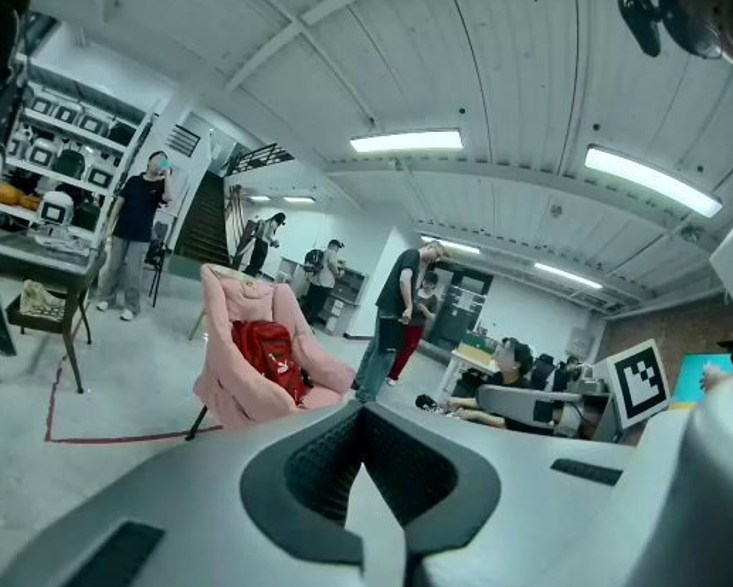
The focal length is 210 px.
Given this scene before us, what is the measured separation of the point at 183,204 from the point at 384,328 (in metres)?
4.64

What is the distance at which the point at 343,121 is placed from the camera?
230.1 centimetres

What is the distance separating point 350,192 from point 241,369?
13.890 ft

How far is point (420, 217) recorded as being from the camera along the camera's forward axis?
4.47 metres

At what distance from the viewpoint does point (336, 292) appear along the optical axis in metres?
4.37

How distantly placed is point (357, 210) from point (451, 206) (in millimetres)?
2040

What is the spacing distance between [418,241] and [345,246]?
1935mm

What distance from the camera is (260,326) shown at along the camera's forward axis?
916 millimetres

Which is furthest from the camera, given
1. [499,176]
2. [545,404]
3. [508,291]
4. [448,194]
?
[508,291]

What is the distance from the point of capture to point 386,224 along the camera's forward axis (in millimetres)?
4243

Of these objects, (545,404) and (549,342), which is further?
(549,342)

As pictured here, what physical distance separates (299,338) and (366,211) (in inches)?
153.17

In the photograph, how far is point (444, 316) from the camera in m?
5.08

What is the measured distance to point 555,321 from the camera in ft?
13.17

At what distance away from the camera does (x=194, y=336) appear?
6.106 ft

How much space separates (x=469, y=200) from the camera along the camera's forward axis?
3.04 metres

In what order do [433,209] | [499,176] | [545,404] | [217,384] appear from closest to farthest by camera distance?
1. [545,404]
2. [217,384]
3. [499,176]
4. [433,209]

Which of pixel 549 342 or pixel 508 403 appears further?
pixel 549 342

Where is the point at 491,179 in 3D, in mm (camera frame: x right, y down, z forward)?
(1451, -1333, 2140)

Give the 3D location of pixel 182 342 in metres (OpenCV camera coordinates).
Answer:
(-1.779, 0.465, 1.648)

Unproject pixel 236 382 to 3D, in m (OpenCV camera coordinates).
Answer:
(-0.465, 0.316, 0.656)

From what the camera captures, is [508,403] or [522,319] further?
[522,319]

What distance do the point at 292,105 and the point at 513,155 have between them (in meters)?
2.71
